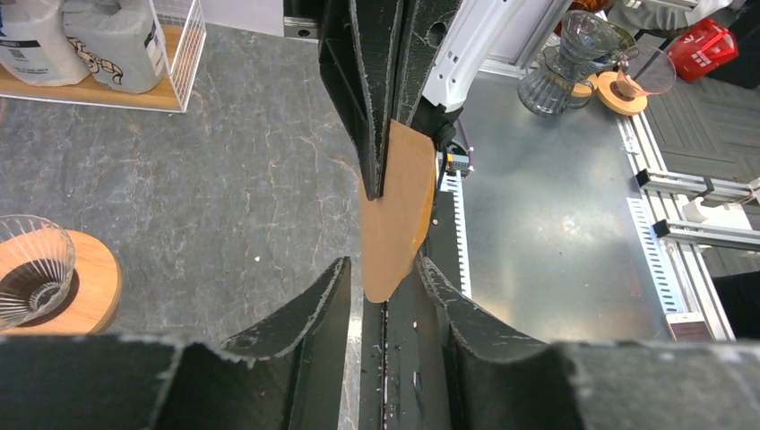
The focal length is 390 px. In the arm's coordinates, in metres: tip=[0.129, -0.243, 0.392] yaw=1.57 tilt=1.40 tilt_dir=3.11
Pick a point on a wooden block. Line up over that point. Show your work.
Wooden block: at (394, 215)
Going straight down, the gripper lands at: (330, 381)
Error right in the image ≈ 0.007 m
Error up in the image ≈ 0.026 m
Image right, in the arm's axes = (cos(yaw), sin(yaw)) = (cos(1.57), sin(1.57)) = (0.001, 1.000)
Image up, in the arm's axes = (-sin(yaw), cos(yaw)) = (-1.000, 0.001)
Move = error right × image right + error up × image up = 0.007 × (0.001, 1.000) + 0.026 × (-1.000, 0.001) = (-0.026, 0.007) m
New position = tip + move = (0.129, -0.243) + (-0.026, 0.007) = (0.103, -0.236) m
Distance to move = √((-0.026)² + 0.007²) = 0.027 m
Already lined up (within 0.02 m)? 0.027 ≥ 0.02, so no
